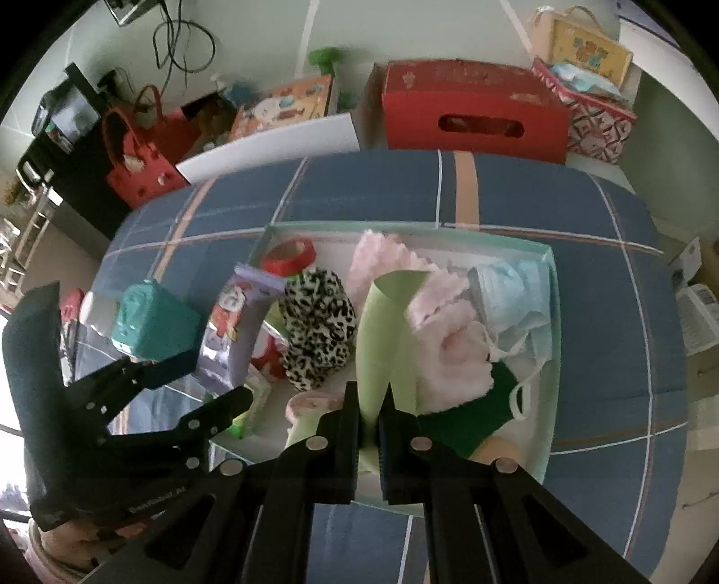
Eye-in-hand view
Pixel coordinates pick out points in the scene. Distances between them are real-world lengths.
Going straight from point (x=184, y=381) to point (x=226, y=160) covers 412mm.
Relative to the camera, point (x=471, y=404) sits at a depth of 168mm.
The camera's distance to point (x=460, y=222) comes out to 266mm.
